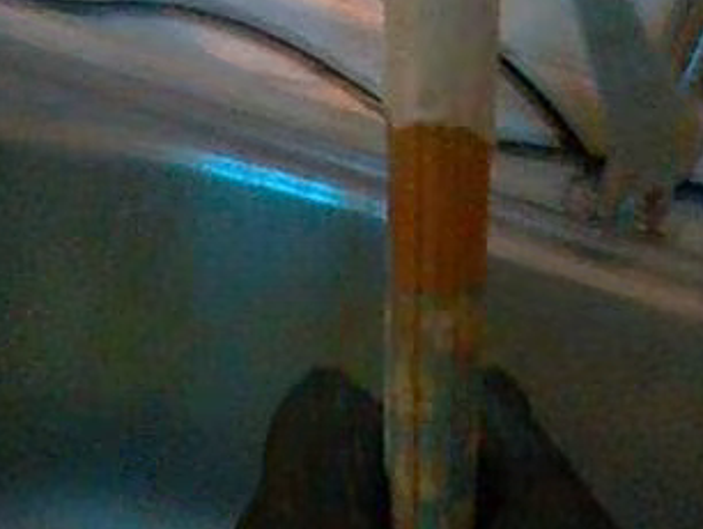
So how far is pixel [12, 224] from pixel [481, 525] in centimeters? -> ~24.5 cm.
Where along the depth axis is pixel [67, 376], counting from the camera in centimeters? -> ~30.8 cm.
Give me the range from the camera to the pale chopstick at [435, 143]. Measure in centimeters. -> ~6.6 cm.
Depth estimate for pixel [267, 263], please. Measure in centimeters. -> ~30.9 cm.
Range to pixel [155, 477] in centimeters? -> ~33.0 cm.
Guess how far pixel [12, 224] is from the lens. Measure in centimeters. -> ~28.4 cm.
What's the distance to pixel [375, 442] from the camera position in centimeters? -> ~7.4 cm.
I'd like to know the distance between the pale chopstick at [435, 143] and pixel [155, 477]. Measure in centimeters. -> ~28.9 cm.
